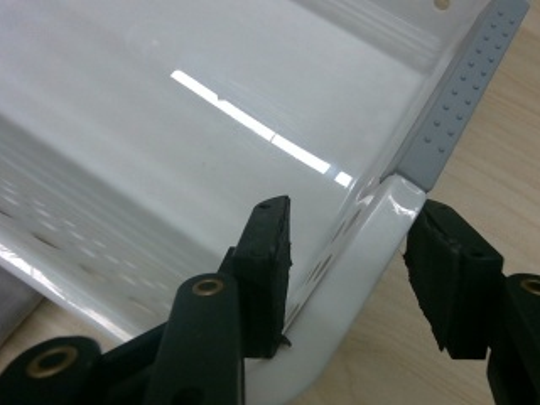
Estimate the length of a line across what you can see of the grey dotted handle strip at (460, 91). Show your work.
Actual size ≈ 1.2 cm
Edges: (443, 81), (478, 102)
Size in pixels = √((478 − 443)² + (102 − 81)²) = 41 px
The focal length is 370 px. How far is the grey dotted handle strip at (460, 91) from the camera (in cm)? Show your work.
Distance = focal length × actual size ÷ size in pixels = 370 × 1.2 ÷ 41 = 10.8 cm
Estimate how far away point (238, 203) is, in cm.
17.1
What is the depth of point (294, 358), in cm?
7.3
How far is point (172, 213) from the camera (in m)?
0.17
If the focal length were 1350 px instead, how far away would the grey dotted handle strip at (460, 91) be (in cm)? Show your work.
Distance = focal length × actual size ÷ size in pixels = 1350 × 1.2 ÷ 41 = 39.5 cm
